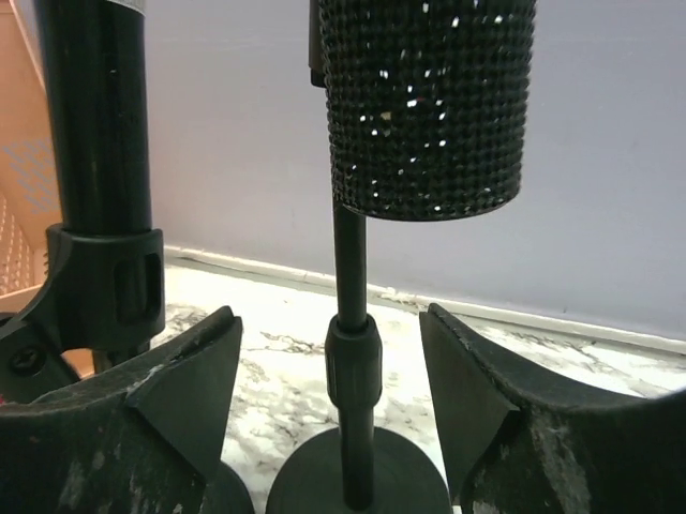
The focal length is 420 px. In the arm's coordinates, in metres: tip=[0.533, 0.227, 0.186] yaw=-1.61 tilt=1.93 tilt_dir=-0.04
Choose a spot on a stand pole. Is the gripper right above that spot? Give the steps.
Stand pole: pixel (351, 364)
Spot straight below the gripper: below the picture
Error right in the picture ≈ 0.007 m
Error up in the picture ≈ 0.005 m
Picture right, in the arm's axes = (cos(yaw), sin(yaw)) = (cos(-1.61), sin(-1.61)) = (-0.039, -0.999)
Picture up, in the arm's axes = (-sin(yaw), cos(yaw)) = (0.999, -0.039)
Move = error right × picture right + error up × picture up = 0.007 × (-0.039, -0.999) + 0.005 × (0.999, -0.039) = (0.005, -0.007) m
Goal = tip + move = (0.533, 0.227) + (0.005, -0.007) = (0.538, 0.220) m
Distance to move = √(0.005² + (-0.007)²) = 0.009 m
Lined up (within 0.02 m)? 0.009 < 0.02, so yes
